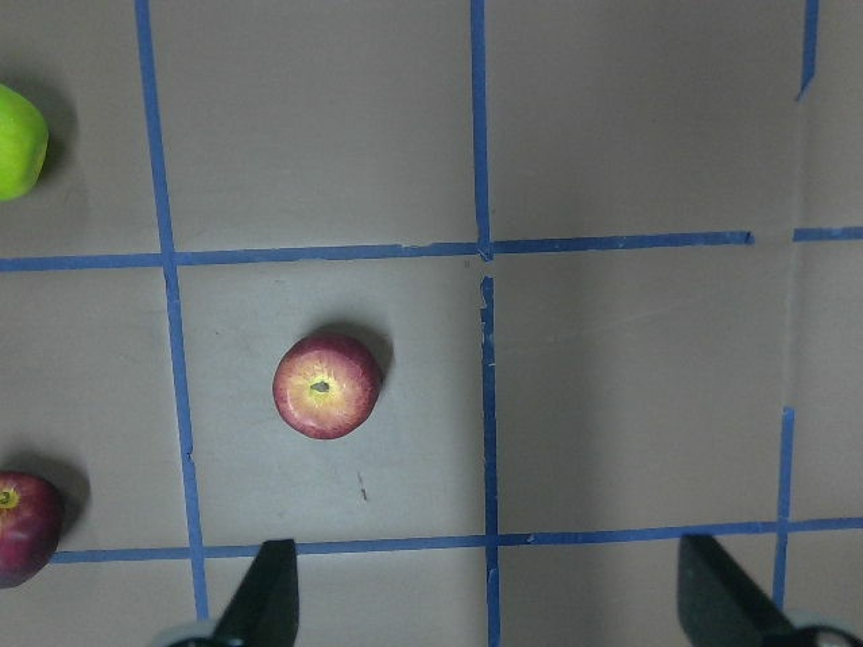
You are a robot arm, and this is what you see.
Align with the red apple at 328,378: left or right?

Left.

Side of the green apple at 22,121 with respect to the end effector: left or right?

Left.

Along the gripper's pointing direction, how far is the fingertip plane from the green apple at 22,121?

26.5 cm.

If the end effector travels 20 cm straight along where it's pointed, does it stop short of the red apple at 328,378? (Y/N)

Y.

